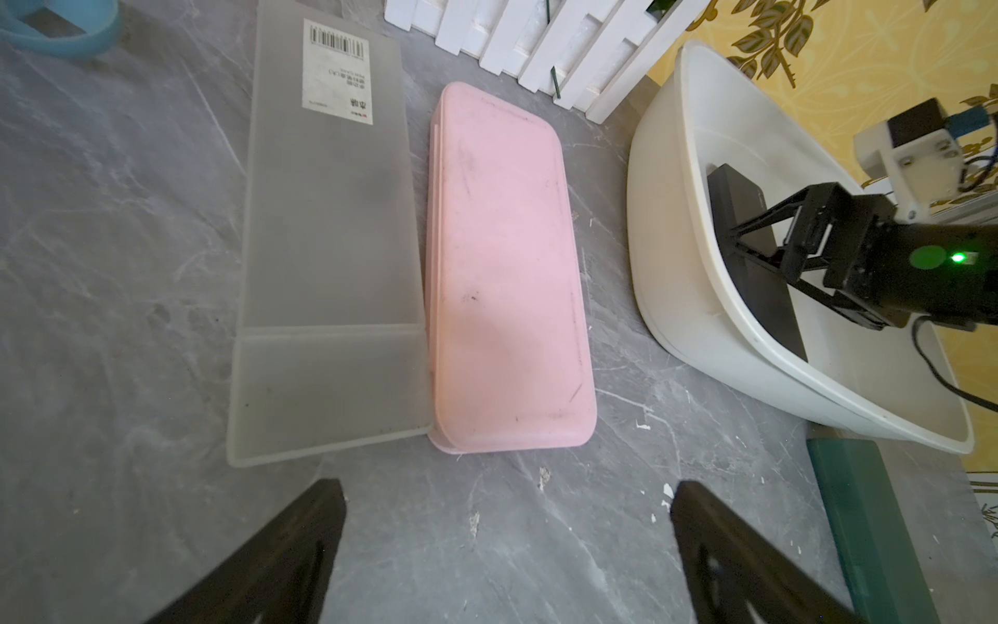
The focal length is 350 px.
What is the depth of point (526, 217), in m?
0.204
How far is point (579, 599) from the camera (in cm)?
17.7
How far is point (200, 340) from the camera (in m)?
0.139
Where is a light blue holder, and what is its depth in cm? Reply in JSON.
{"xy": [105, 20], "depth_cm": 13.0}
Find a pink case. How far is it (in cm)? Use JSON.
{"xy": [514, 393], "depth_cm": 16.4}
